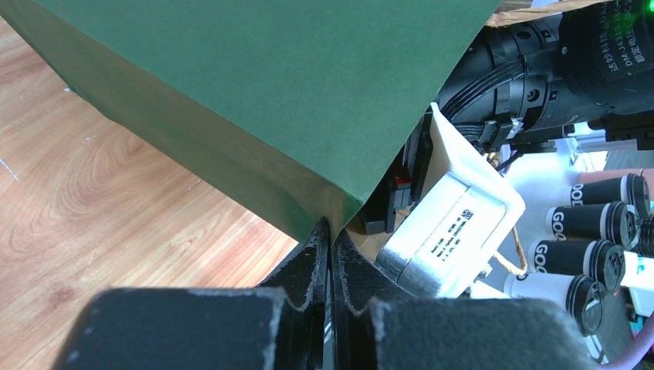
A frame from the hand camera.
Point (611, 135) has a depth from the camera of 18.9 centimetres.
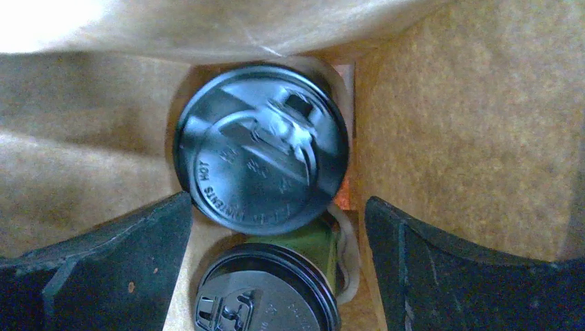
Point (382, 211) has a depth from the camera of 11.9 centimetres.
